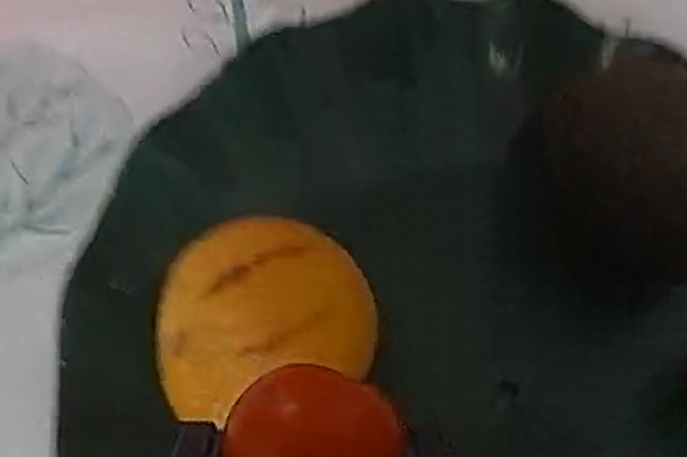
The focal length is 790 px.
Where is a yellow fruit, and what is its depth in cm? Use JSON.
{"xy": [263, 291], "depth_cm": 17.1}
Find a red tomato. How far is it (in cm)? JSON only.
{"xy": [313, 442], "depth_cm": 10.8}
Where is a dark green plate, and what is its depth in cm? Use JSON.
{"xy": [377, 124], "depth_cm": 23.6}
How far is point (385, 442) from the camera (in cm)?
11.3
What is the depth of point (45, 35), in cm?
25.6
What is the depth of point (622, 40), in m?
0.24
